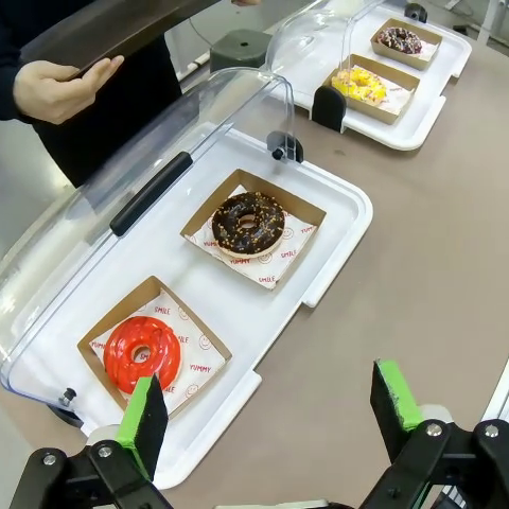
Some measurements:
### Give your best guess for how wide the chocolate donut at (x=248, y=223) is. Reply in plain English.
The chocolate donut at (x=248, y=223) is approximately 3.6 in in width.

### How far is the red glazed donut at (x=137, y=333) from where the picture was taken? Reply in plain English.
In this image, the depth of the red glazed donut at (x=137, y=333) is roughly 16.5 in.

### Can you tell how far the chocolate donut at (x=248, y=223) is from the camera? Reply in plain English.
In camera coordinates, the chocolate donut at (x=248, y=223) has a depth of 19.2 in.

